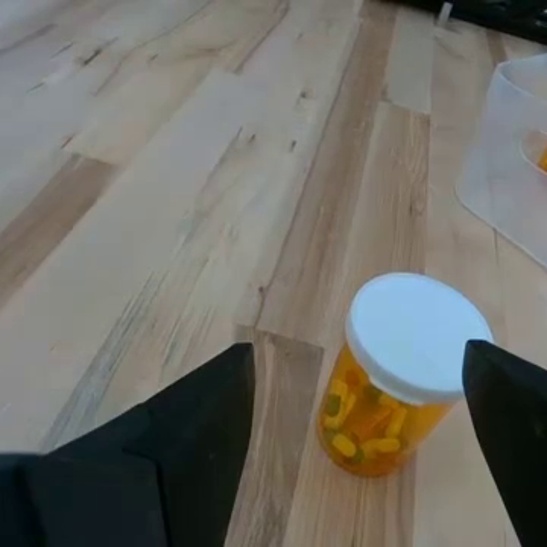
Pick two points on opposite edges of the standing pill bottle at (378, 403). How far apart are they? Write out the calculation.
Physical span: about 7.9 cm
Opposite edges: (345, 469), (440, 283)
Apparent span = sqrt((440 - 345)^2 + (469 - 283)^2) = 209 px
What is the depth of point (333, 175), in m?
0.321
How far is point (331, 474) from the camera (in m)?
0.186
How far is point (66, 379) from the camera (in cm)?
18.9
